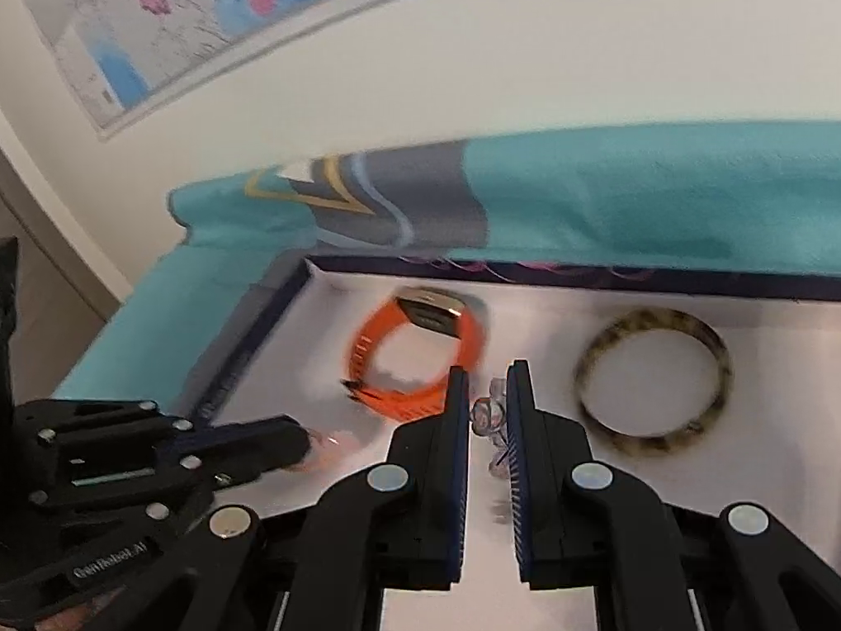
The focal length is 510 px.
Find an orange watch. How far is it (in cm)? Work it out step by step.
Position in the image: (431, 310)
Edges: (384, 415), (445, 292)
Span in the image = √((445 - 384)² + (415 - 292)²) = 137 px
True span ≈ 6.2 cm
Distance from the camera = focal length · true span / span in the image = 510 · 6.2 / 137 = 23.1 cm
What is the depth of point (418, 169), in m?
0.31
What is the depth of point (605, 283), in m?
0.20
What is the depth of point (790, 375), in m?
0.16
